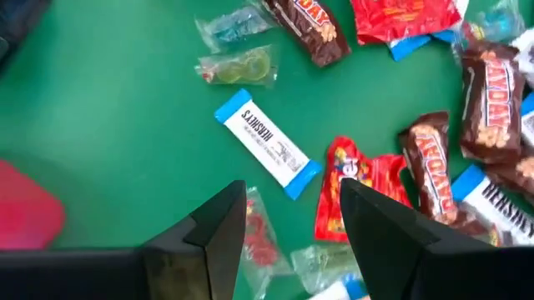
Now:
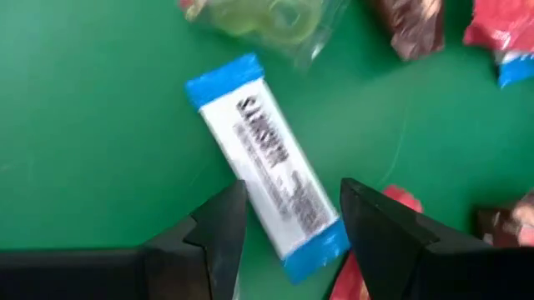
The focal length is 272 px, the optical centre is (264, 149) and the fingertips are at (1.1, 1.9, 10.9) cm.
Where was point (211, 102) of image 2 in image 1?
[228, 118]
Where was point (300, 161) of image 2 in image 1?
[280, 134]
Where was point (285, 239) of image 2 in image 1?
[282, 176]
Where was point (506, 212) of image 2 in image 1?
[408, 131]
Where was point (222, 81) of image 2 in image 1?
[231, 106]
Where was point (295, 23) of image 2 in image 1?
[258, 69]
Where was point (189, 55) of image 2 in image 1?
[212, 98]
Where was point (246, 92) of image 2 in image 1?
[244, 109]
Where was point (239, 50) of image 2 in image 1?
[236, 89]
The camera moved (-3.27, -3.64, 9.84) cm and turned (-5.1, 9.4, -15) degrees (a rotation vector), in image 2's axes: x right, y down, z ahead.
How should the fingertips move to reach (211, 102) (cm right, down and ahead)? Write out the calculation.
Same point in image 1: (228, 118)
Lens distortion: small
Corrected for the turn = (228, 118) rotated by (5.1, -9.4, 15) degrees = (194, 77)
Parallax in y = 77 − 102 = -25 px
Pixels from centre = 77 − 149 = -72 px
Depth = (focal length × move down − pixels from centre × move ahead) ÷ parallax = (272 × (-3.64) − (-72) × 9.84) ÷ (-25) = (-990.08 − (-708.48)) ÷ (-25) = -281.6 ÷ (-25) = 11.3 cm
Right of the camera = (x − centre x) × depth ÷ focal length = (211 − 264) × 11.3 ÷ 272 = -2.2 cm
Down from the camera = (y − centre y) × depth ÷ focal length = (102 − 149) × 11.3 ÷ 272 = -2.0 cm
Offset = (right, down, depth) − fingertips = (-2.2, -2.0, 11.3) − (1.1, 1.9, 10.9) = (-3.3, -3.9, 0.4) cm
Between the fingers? no
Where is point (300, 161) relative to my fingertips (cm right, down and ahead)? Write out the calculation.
Same point in image 1: (280, 134)
Lens distortion: small
Corrected for the turn = (280, 134) rotated by (5.1, -9.4, 15) degrees = (242, 109)
Parallax in x = 242 − 300 = -58 px
Pixels from centre = 242 − 264 = -22 px
Depth = (focal length × move right − pixels from centre × move ahead) ÷ parallax = (272 × (-3.27) − (-22) × 9.84) ÷ (-58) = (-889.44 − (-216.48)) ÷ (-58) = -672.96 ÷ (-58) = 11.6 cm
Right of the camera = (x − centre x) × depth ÷ focal length = (300 − 264) × 11.6 ÷ 272 = 1.5 cm
Down from the camera = (y − centre y) × depth ÷ focal length = (161 − 149) × 11.6 ÷ 272 = 0.5 cm
Offset = (right, down, depth) − fingertips = (1.5, 0.5, 11.6) − (1.1, 1.9, 10.9) = (0.4, -1.4, 0.7) cm
Between the fingers? maybe
